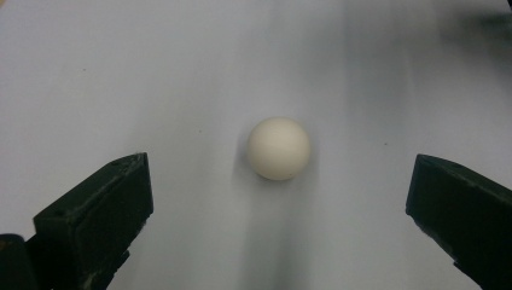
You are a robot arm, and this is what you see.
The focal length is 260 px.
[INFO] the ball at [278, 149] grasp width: 3.9 cm
